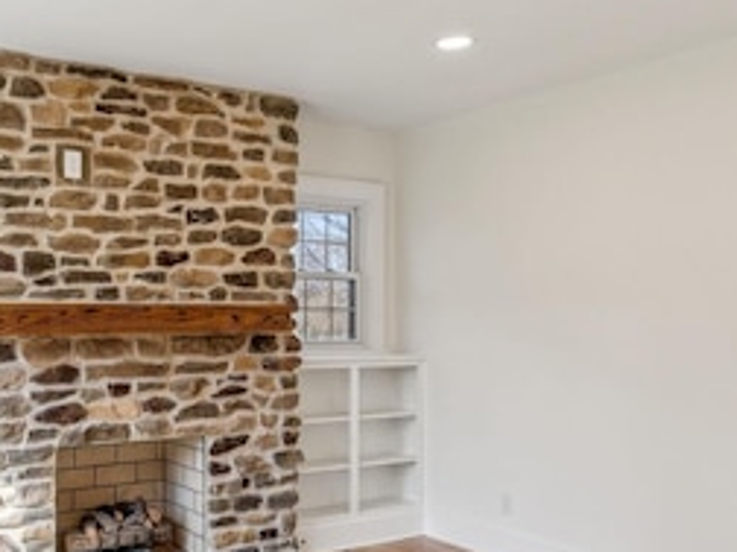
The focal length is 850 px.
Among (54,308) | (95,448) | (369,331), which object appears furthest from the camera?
(369,331)

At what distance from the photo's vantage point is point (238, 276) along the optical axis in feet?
14.8

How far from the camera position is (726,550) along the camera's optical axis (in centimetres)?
398

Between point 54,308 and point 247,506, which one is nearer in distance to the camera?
point 54,308

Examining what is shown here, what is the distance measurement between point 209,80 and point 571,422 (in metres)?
2.56

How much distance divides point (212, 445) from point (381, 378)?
152 centimetres

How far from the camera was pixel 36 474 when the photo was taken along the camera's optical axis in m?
3.71

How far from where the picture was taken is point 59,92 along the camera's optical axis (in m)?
3.91

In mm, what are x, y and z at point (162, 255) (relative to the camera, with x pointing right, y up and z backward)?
(-1055, 99, -4229)

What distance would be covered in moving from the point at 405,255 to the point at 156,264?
1949mm

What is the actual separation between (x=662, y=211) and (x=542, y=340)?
35.6 inches

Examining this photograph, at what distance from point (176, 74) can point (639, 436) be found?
9.36ft

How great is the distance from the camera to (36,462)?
12.2ft

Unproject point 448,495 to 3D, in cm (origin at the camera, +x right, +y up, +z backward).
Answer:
(46, -135, -525)

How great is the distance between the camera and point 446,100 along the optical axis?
5031mm

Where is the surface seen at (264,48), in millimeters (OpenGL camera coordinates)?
(-491, 1010, -3919)

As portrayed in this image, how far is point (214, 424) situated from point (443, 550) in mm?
1642

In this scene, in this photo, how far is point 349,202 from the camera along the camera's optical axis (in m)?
5.55

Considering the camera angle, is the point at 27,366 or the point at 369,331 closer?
the point at 27,366

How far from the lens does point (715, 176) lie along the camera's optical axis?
4.14 m

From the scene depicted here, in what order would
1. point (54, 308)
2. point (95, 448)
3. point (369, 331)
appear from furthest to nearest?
point (369, 331) → point (95, 448) → point (54, 308)

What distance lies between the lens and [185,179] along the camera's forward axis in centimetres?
434

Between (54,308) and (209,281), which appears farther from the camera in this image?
(209,281)
